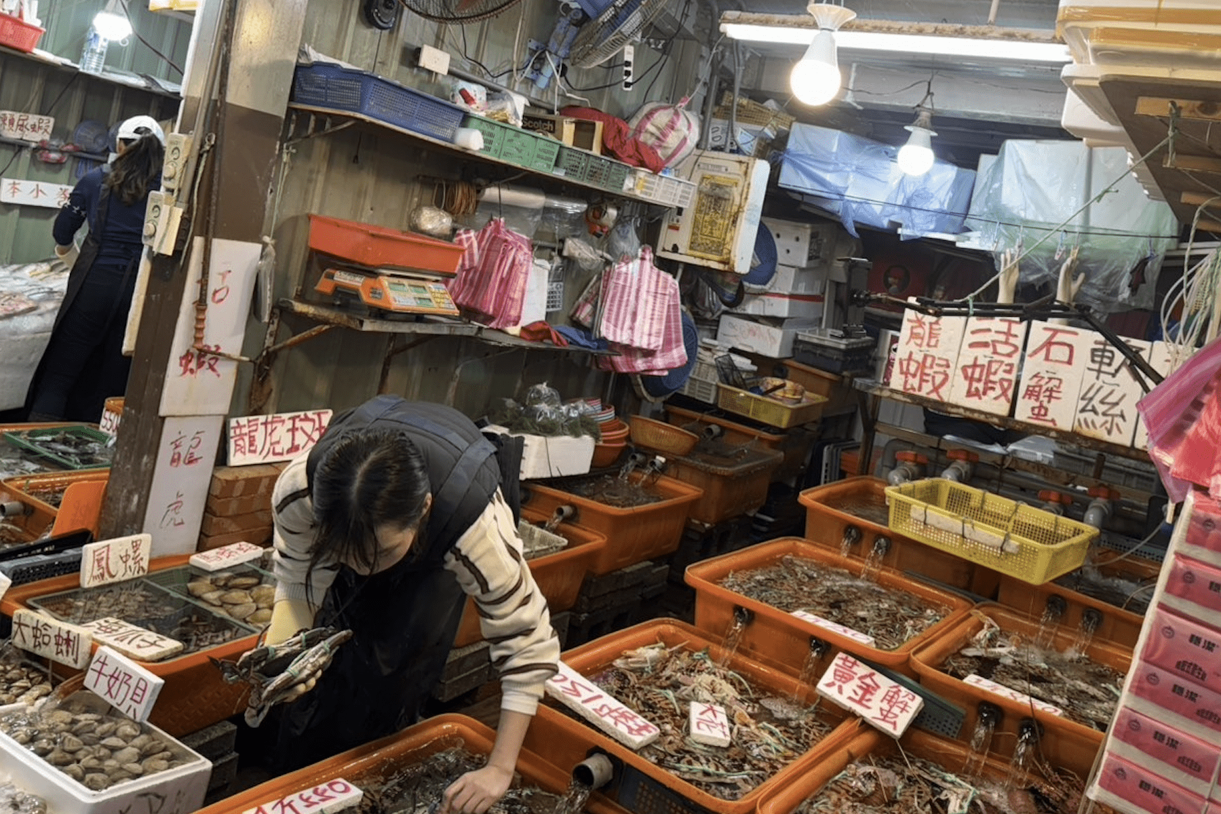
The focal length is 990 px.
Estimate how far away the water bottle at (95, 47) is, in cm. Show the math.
Edges: (93, 26), (82, 70)
Actual size ≈ 26.2 cm
Apparent size = √((93 − 82)² + (70 − 26)²) = 45 px
Distance from the camera = focal length × actual size / apparent size = 990 × 26.2 / 45 = 576.4 cm
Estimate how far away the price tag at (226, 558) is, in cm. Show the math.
Edges: (192, 566), (262, 547)
Actual size ≈ 27.4 cm
Apparent size = √((262 − 192)² + (566 − 547)²) = 73 px
Distance from the camera = focal length × actual size / apparent size = 990 × 27.4 / 73 = 371.6 cm
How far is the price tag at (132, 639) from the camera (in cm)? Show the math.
Edges: (79, 624), (170, 657)
Actual size ≈ 28.9 cm
Apparent size = √((170 − 79)² + (657 − 624)²) = 97 px
Distance from the camera = focal length × actual size / apparent size = 990 × 28.9 / 97 = 295.0 cm
